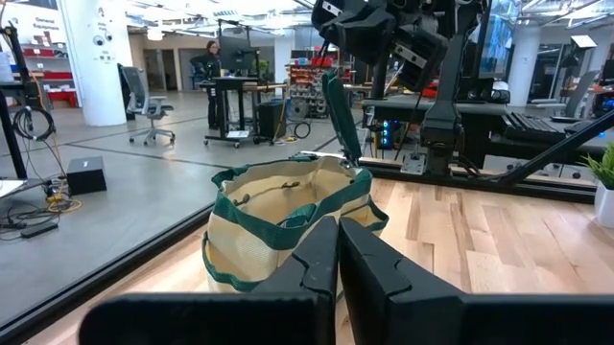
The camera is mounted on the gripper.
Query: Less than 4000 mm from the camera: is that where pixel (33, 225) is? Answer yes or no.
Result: Yes.
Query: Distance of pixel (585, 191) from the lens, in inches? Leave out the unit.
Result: 25.6
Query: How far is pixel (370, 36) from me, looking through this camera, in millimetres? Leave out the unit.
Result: 345
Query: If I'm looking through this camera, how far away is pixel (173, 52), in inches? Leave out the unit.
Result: 194.2
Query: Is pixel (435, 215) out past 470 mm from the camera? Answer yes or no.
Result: Yes.
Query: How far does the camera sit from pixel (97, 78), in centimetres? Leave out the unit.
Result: 414.1
